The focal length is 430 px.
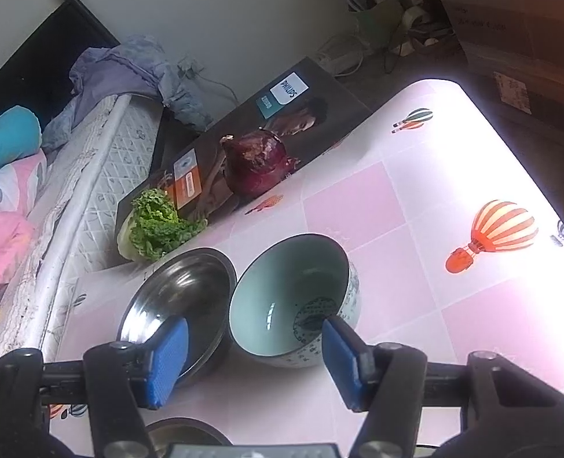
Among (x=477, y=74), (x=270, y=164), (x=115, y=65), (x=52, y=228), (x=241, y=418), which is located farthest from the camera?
(x=115, y=65)

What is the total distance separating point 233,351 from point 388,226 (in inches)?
7.73

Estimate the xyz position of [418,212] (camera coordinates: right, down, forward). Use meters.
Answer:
(0.132, -0.016, 0.406)

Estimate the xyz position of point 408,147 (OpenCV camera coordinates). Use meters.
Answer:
(0.144, -0.092, 0.472)

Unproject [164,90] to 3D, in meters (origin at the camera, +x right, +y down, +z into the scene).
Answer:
(-0.432, -0.517, 1.508)

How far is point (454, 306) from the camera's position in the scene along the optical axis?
32.4cm

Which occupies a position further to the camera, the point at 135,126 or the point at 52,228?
the point at 135,126

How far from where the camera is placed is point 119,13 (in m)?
1.619

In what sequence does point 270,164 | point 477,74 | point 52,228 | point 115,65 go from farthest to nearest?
point 115,65
point 477,74
point 52,228
point 270,164

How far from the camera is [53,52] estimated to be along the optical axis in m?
1.673

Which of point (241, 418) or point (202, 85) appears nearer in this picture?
point (241, 418)

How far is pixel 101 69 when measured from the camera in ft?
4.829

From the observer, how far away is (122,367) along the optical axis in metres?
0.082

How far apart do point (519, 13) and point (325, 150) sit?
20.58 inches

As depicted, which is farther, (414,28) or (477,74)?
(414,28)

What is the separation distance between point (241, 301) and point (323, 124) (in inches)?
15.85

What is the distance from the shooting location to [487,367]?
0.080m

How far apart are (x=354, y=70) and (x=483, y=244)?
4.849 feet

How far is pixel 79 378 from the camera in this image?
0.257 feet

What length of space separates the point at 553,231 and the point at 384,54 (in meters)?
1.457

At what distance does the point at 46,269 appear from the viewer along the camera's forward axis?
0.795m

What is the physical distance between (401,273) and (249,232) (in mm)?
222

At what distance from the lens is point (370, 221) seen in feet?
1.423
